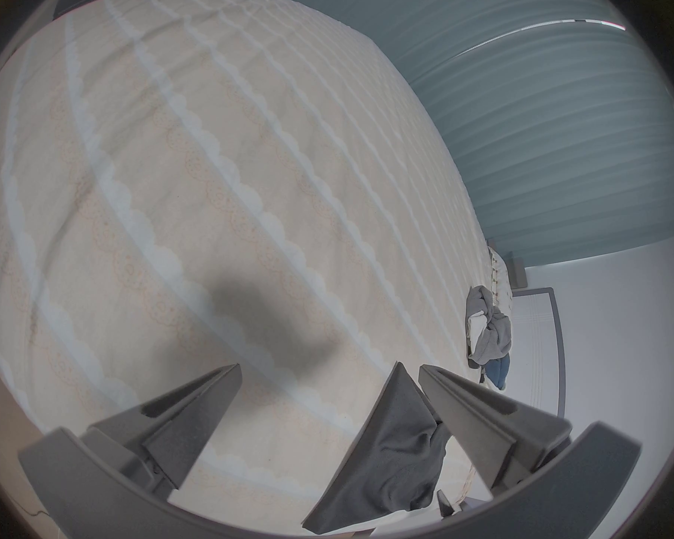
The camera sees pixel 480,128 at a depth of 91.6 cm.
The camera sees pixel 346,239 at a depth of 20.0 cm.
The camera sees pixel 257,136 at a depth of 14.7 cm.
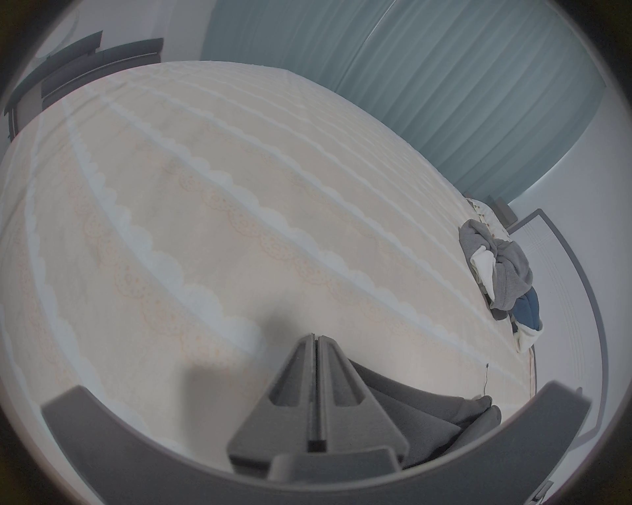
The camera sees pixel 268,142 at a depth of 17.9 cm.
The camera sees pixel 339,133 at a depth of 30.1 cm.
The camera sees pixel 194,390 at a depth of 5.7 cm.
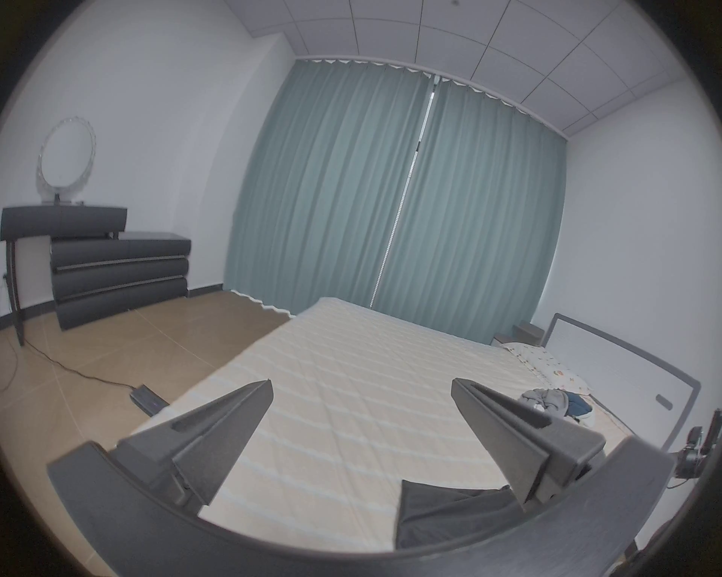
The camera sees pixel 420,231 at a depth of 163.7 cm.
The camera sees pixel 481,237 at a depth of 157.4 cm.
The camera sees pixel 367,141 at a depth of 153.9 cm.
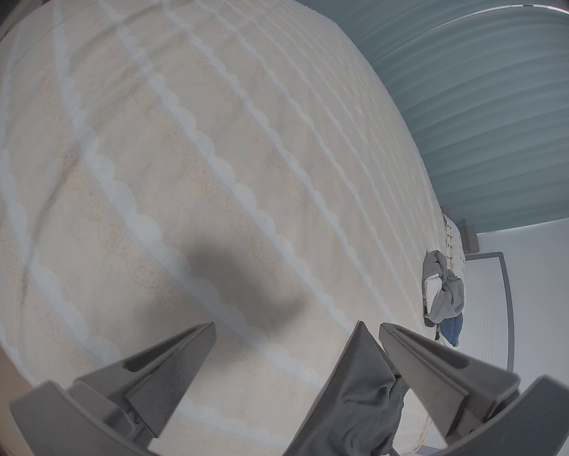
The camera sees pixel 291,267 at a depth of 16.6 cm.
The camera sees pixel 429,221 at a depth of 61.6 cm.
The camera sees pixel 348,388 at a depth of 15.8 cm.
